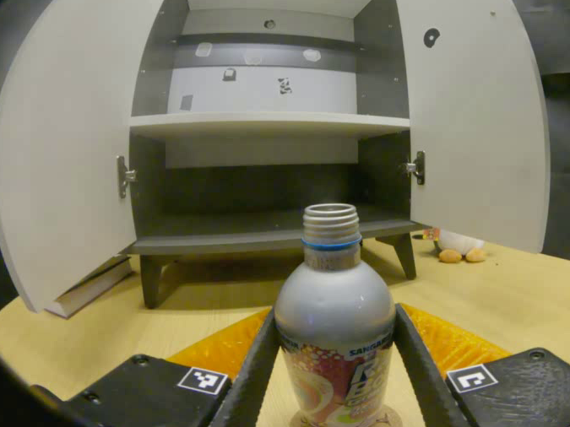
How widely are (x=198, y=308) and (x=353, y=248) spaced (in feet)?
1.259

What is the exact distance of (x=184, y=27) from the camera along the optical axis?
1.689 feet

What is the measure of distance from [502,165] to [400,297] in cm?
29.0

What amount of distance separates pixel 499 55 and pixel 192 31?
2.265 ft

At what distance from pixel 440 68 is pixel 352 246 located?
37.4cm

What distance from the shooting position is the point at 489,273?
42.2 cm

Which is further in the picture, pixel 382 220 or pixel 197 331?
pixel 382 220

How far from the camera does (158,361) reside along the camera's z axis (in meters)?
0.082

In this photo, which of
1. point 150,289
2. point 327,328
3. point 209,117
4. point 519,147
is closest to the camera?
point 327,328

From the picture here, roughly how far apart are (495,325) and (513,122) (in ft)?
1.055

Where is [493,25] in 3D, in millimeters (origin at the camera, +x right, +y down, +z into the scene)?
(241, -261, 174)

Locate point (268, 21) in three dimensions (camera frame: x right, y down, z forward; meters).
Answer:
(-0.079, -0.572, 0.550)

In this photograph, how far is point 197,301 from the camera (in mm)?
433

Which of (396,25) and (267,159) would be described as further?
(267,159)

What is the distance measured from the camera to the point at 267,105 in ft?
1.985

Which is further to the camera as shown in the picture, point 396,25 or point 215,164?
point 215,164

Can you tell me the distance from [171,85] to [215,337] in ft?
2.136

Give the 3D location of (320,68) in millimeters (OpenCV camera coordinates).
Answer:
(76, -425, 603)

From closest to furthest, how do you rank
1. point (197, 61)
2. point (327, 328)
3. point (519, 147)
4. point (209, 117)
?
point (327, 328) < point (519, 147) < point (209, 117) < point (197, 61)

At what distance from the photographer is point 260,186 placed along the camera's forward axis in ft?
2.017

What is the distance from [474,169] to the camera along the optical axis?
27.9cm

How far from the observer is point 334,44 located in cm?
59.2

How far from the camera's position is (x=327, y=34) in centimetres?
58.2
